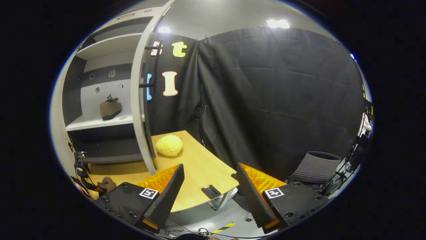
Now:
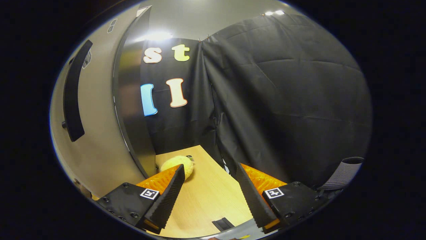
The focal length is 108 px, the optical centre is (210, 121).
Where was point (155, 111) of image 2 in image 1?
[150, 97]
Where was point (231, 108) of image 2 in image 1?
[214, 101]
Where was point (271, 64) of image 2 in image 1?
[253, 70]
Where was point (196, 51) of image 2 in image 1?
[192, 49]
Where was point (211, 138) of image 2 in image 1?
[194, 126]
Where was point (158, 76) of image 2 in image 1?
[156, 67]
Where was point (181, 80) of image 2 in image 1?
[175, 73]
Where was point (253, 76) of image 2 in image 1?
[237, 78]
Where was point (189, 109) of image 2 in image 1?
[178, 99]
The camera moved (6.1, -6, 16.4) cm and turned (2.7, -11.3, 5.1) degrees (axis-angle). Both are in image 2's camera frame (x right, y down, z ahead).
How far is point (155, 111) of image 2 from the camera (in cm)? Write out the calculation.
Same point in image 1: (150, 97)
Lens distortion: too large to triangulate
Estimated depth ~ 78.7 cm
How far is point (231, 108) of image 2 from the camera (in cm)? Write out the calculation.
Same point in image 1: (214, 101)
Lens distortion: small
Without the rotation = (214, 101) rotated by (-2.7, 11.3, -5.1) degrees = (234, 105)
Parallax in x = 234 - 231 = 3 px, too small to triangulate
Estimated depth ~ 84.3 cm
